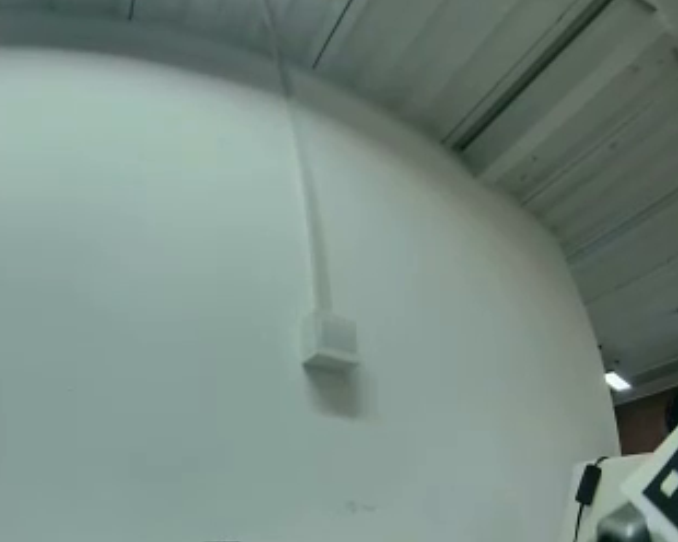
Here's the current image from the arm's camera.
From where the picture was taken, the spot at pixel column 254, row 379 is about forty-six centimetres away.
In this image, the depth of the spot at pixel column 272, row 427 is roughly forty-three centimetres.
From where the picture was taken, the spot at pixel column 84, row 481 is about twenty-four centimetres away.
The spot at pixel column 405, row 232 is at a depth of ninety-six centimetres.
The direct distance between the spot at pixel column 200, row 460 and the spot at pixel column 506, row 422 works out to seventy-seven centimetres.
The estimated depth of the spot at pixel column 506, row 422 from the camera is eighty centimetres.
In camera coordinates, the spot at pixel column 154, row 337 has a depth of forty centimetres.
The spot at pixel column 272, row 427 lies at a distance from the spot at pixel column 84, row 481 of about twenty-seven centimetres.
